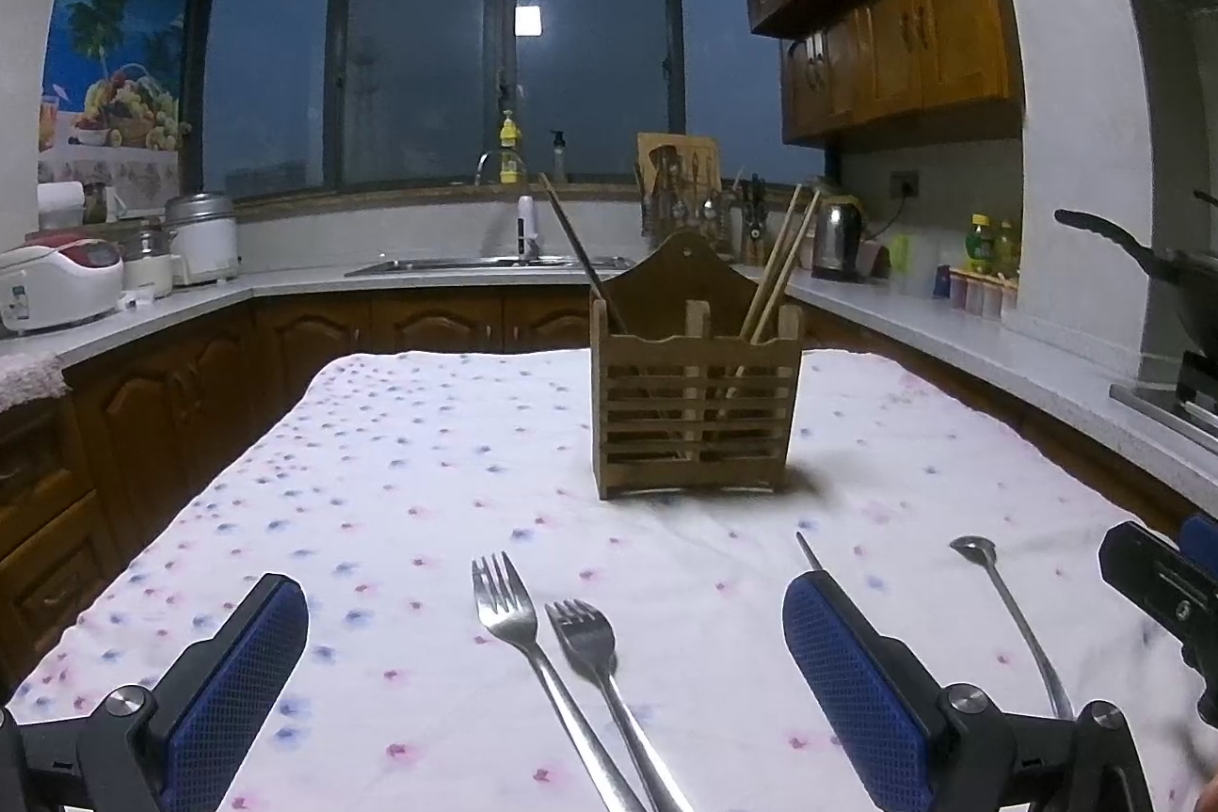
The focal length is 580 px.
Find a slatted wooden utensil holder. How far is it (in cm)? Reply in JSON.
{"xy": [696, 406], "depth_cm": 39.6}
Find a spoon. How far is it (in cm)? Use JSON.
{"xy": [978, 549], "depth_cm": 30.4}
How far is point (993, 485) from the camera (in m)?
0.392
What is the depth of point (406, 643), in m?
0.269
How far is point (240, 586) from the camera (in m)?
0.301
